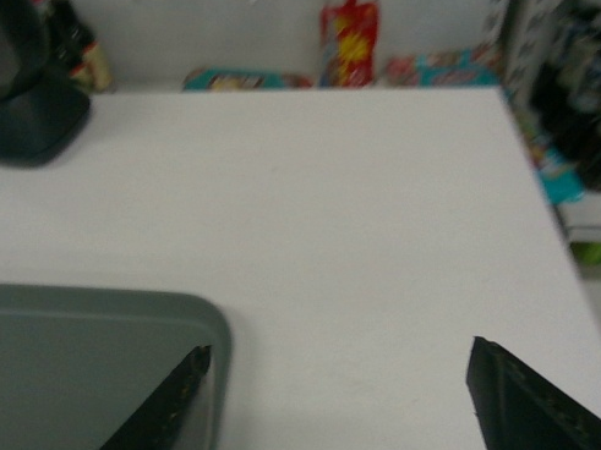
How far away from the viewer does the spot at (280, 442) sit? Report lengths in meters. The camera is 0.228 meters from the spot at (280, 442).
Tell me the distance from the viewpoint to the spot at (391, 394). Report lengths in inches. Roughly 9.5 inches.
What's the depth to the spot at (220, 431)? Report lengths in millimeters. Somewhere near 231 millimeters.
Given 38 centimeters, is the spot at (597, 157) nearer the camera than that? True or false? False
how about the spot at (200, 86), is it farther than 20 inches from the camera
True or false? True
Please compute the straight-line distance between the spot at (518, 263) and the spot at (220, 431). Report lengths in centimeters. I'd say 19.6 centimeters.
